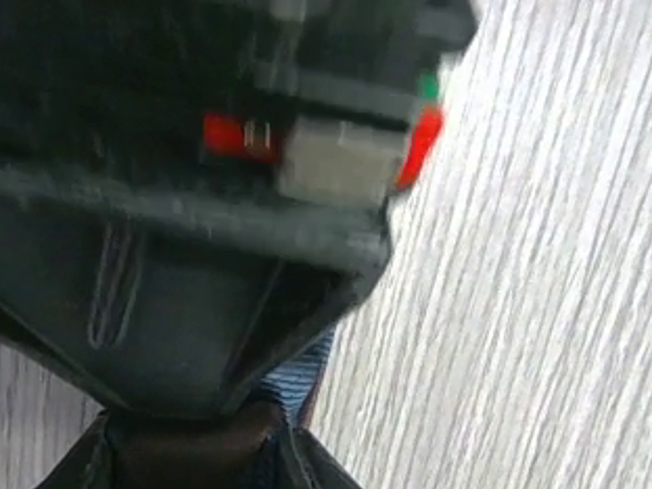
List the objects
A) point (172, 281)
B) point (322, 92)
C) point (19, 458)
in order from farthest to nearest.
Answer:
point (19, 458), point (172, 281), point (322, 92)

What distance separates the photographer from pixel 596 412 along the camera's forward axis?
17.9 cm

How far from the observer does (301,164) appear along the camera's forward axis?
0.070m

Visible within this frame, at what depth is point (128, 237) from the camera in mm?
96

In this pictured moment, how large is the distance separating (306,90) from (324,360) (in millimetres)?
96

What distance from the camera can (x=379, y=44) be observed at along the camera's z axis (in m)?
0.067

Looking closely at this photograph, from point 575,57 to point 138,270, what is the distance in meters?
0.095

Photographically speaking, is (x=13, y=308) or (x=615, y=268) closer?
(x=13, y=308)

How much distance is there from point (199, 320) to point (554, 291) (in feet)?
0.283

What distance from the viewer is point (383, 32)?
0.221 feet

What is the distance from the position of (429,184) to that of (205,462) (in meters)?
0.066

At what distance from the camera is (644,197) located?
0.167 metres

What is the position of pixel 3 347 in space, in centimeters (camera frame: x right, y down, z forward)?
(-6.2, 2.0, 15.0)

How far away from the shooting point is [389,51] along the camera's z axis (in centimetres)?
6.8

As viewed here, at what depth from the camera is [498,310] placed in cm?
16.8

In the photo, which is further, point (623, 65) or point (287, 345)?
point (623, 65)

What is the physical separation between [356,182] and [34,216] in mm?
41

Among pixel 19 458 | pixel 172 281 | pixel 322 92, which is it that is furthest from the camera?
pixel 19 458

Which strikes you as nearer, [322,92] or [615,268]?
[322,92]

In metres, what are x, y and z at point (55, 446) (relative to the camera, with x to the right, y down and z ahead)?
(-0.055, 0.041, 0.158)

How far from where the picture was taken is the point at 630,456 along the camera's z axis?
0.184 metres

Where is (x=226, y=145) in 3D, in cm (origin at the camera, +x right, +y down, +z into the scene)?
(-0.9, -0.8, 7.1)
